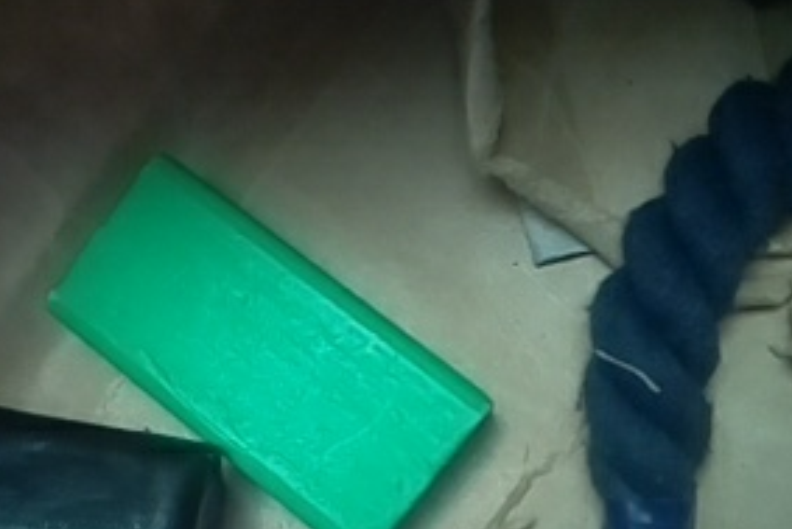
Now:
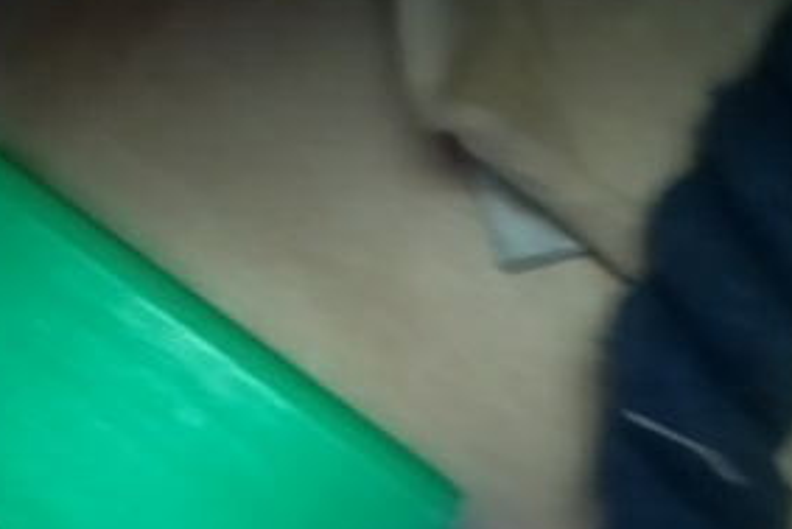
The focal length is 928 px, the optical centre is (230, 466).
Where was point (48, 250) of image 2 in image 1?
[239, 247]
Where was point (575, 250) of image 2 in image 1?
[584, 252]
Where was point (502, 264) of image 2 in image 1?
[535, 262]
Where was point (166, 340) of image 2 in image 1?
[309, 302]
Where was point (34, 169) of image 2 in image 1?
[229, 197]
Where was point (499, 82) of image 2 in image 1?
[534, 142]
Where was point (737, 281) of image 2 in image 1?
[669, 269]
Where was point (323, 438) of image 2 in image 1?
[403, 363]
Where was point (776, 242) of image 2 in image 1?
[695, 244]
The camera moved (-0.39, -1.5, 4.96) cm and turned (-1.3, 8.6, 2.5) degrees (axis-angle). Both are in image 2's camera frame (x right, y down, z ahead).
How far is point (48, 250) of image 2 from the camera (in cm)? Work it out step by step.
In image 1: (239, 247)
Lens distortion: small
Without the rotation = (239, 247) rotated by (1.3, -8.6, -2.5) degrees = (88, 225)
Shift in x = 88 - 48 = 40 px
Pixels from centre = 88 - 230 = -142 px
Depth = (focal length · move right - pixels from centre · move ahead) / shift = (928 · (-0.39) - (-142) · 4.96) / 40 = (-361.92 - (-704.32)) / 40 = 342.4 / 40 = 8.6 cm
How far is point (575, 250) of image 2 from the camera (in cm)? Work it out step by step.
In image 1: (584, 252)
Lens distortion: small
Without the rotation = (584, 252) rotated by (1.3, -8.6, -2.5) degrees = (424, 228)
Shift in x = 424 - 575 = -151 px
Pixels from centre = 424 - 230 = 194 px
Depth = (focal length · move right - pixels from centre · move ahead) / shift = (928 · (-0.39) - 194 · 4.96) / (-151) = (-361.92 - 962.24) / (-151) = -1324.16 / (-151) = 8.8 cm
